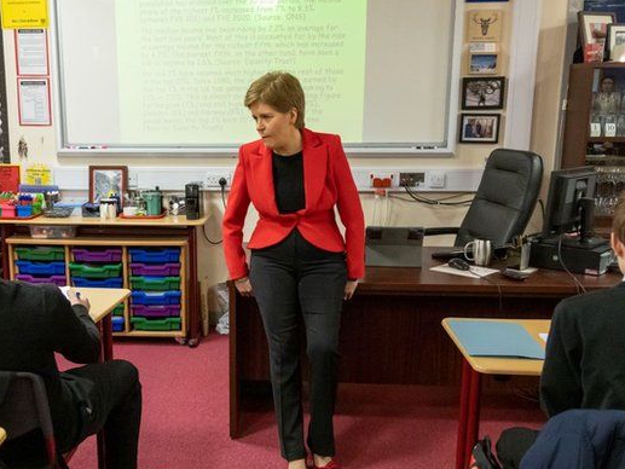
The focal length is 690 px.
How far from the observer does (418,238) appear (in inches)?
116

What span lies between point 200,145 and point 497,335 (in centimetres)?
255

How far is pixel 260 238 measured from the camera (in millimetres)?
2584

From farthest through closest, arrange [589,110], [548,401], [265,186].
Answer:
[589,110] → [265,186] → [548,401]

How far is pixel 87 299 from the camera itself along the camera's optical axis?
239 centimetres

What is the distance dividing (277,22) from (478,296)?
2.15 m

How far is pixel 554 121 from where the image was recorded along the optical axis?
435cm

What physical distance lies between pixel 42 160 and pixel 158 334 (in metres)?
1.36

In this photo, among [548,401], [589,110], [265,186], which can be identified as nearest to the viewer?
[548,401]

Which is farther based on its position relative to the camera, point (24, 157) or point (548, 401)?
point (24, 157)

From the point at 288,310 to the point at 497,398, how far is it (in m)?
1.36

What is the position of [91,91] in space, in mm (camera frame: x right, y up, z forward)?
(-1360, 883, 4165)

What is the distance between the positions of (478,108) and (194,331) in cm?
213

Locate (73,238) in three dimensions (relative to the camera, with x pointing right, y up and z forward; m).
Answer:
(-1.40, -0.02, 3.92)

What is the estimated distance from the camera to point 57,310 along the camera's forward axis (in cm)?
164

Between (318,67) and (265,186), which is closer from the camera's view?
(265,186)

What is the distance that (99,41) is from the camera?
4107 mm

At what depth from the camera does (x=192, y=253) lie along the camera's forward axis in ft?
13.2

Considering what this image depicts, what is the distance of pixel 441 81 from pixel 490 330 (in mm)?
2358

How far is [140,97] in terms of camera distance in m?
4.19

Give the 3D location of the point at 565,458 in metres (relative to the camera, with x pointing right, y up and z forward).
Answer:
(0.48, -0.43, 1.39)

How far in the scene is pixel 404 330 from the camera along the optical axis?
3.02 metres
